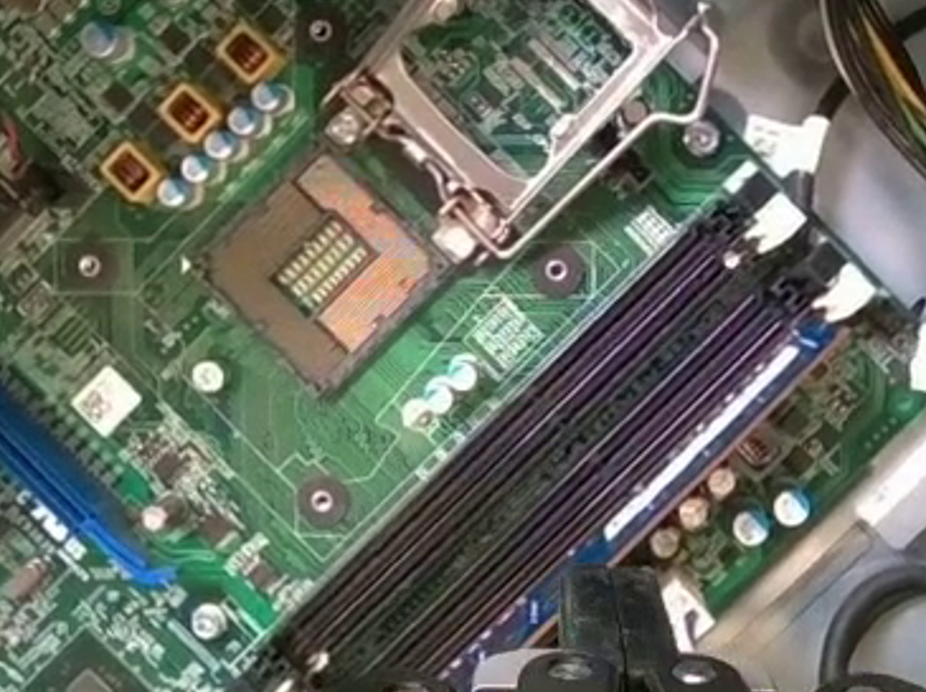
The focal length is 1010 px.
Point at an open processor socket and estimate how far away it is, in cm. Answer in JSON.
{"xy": [326, 264], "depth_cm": 22.6}
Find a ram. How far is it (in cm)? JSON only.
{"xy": [688, 444], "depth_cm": 21.5}
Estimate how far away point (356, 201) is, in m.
0.223
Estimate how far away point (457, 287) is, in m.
0.226
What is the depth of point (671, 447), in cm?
22.1
